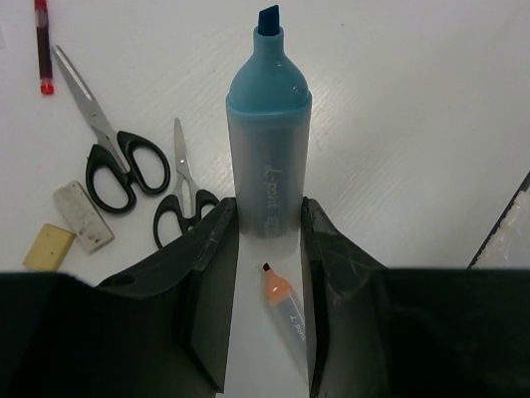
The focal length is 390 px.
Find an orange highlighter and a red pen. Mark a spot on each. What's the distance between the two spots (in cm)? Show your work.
Orange highlighter: at (286, 310), depth ≈ 30.5 cm
Red pen: at (41, 28), depth ≈ 32.1 cm
Gap across the image ≈ 30.6 cm
Depth gap = 32.1 − 30.5 = 1.6 cm
Straight-line distance = √(gap across the image² + depth gap²) = √(30.6² + 1.6²) = 30.6 cm
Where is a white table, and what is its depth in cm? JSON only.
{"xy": [430, 98], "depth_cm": 38.3}
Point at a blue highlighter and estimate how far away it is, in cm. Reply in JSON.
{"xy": [268, 134], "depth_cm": 10.5}
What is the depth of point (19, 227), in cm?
29.2
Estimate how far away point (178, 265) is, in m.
0.08
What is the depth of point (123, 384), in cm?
5.1
